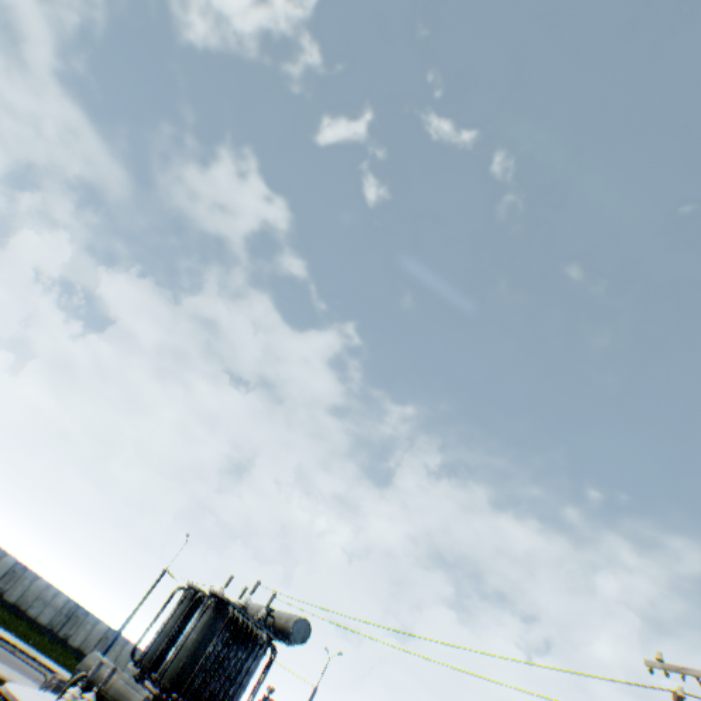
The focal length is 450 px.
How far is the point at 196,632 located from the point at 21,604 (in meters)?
41.4

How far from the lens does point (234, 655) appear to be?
536 inches

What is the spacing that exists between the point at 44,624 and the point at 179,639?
4100cm

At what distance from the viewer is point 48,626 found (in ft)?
141

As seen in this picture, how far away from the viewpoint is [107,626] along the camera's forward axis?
4550 centimetres

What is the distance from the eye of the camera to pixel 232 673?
1342 centimetres

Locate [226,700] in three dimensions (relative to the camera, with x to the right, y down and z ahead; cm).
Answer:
(-374, 1031, 1362)

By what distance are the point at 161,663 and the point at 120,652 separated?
4014 centimetres

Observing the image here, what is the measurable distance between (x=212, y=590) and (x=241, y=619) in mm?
1359

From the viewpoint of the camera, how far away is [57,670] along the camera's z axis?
32286mm

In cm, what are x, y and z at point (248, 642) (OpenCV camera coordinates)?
(-316, 883, 1394)

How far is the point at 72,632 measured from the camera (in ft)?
144

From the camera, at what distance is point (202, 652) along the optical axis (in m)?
13.6

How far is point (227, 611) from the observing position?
47.1ft

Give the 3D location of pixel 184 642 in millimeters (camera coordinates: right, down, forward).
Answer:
(-4914, 8457, 13329)

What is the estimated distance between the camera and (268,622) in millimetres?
16219
